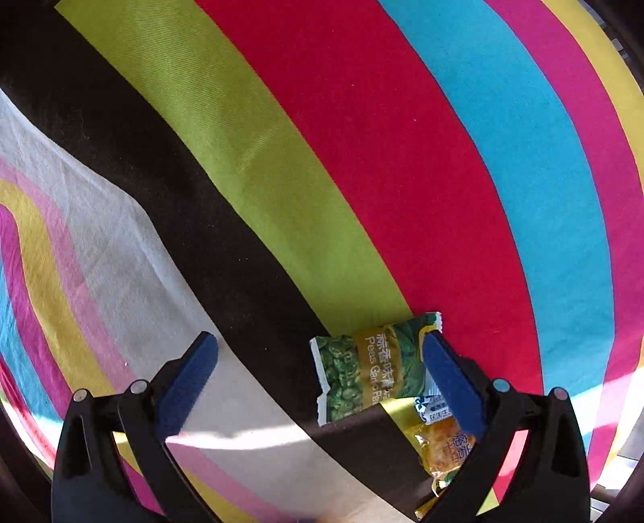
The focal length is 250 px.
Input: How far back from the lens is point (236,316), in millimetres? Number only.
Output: 114
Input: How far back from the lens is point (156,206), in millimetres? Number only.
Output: 98
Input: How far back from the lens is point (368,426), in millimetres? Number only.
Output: 126
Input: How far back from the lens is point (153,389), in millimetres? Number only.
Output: 61
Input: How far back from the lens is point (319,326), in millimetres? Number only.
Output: 121
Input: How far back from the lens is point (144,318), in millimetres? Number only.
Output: 104
